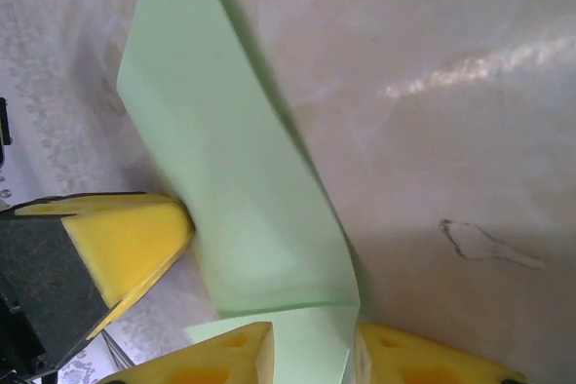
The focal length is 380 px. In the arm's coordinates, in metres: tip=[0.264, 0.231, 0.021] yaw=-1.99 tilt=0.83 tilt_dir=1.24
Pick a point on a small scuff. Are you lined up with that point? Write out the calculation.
Small scuff: pixel (475, 245)
Where the gripper would land if it went straight down: (345, 317)
Gap right in the picture ~ 0.027 m
Gap up in the picture ~ 0.037 m
Picture right, in the arm's axes = (cos(yaw), sin(yaw)) = (cos(-1.99), sin(-1.99)) = (-0.407, -0.913)
Picture up, in the arm's axes = (-sin(yaw), cos(yaw)) = (0.913, -0.407)
Move = gap right * picture right + gap up * picture up = 0.027 * (-0.407, -0.913) + 0.037 * (0.913, -0.407) = (0.023, -0.040) m
New position = tip + move = (0.264, 0.231) + (0.023, -0.040) = (0.287, 0.191) m
Distance to move = sqrt(0.023**2 + (-0.040)**2) = 0.046 m
Lined up (within 0.02 m)? 0.046 >= 0.02, so no
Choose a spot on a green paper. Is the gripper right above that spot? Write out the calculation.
Green paper: pixel (313, 335)
Where the gripper would land if it went straight down: (345, 317)
Gap right in the picture ~ -0.011 m
Gap up in the picture ~ -0.016 m
Picture right, in the arm's axes = (cos(yaw), sin(yaw)) = (cos(-1.99), sin(-1.99)) = (-0.407, -0.913)
Picture up, in the arm's axes = (-sin(yaw), cos(yaw)) = (0.913, -0.407)
Move = gap right * picture right + gap up * picture up = -0.011 * (-0.407, -0.913) + (-0.016) * (0.913, -0.407) = (-0.010, 0.017) m
New position = tip + move = (0.264, 0.231) + (-0.010, 0.017) = (0.254, 0.248) m
Distance to move = sqrt((-0.010)**2 + 0.017**2) = 0.01972 m
Lined up (within 0.02 m)? 0.01972 < 0.02, so yes
